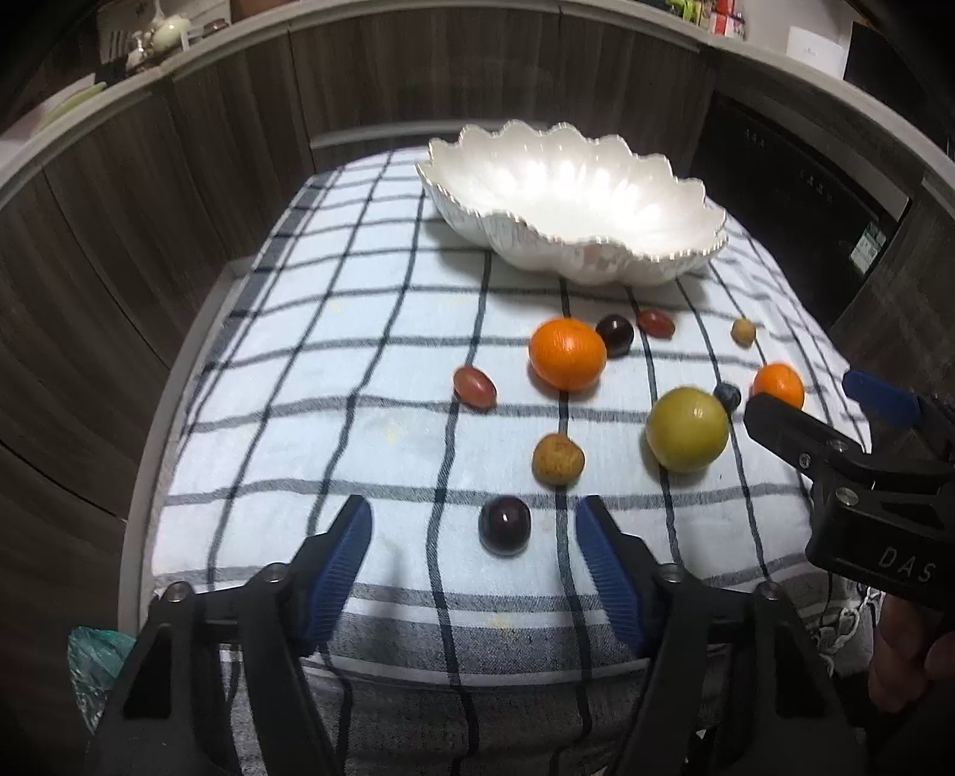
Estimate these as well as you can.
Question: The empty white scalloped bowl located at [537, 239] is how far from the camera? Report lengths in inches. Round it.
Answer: 8

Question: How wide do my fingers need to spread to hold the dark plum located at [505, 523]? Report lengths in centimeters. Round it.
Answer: 2

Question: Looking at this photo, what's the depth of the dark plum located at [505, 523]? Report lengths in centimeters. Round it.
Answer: 15

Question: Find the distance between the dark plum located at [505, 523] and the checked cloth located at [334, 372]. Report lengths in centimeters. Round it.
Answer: 14

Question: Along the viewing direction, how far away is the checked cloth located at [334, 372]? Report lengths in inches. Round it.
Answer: 9

